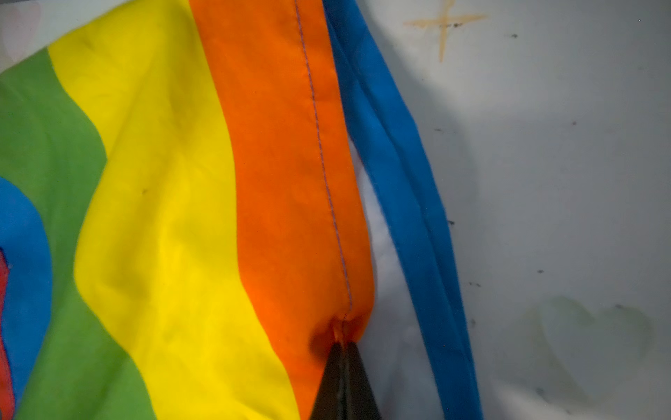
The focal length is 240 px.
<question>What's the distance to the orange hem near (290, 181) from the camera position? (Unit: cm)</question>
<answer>I'd say 9.5 centimetres.</answer>
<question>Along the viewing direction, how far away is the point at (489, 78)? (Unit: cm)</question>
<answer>I'd estimate 10.3 centimetres.</answer>
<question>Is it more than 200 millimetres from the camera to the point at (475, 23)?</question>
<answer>no</answer>
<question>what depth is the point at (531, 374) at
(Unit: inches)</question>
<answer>About 3.6 inches.</answer>
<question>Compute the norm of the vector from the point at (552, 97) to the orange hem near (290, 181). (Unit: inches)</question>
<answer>About 4.4 inches.</answer>
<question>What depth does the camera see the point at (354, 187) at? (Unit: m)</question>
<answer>The camera is 0.102 metres from the point at (354, 187).</answer>
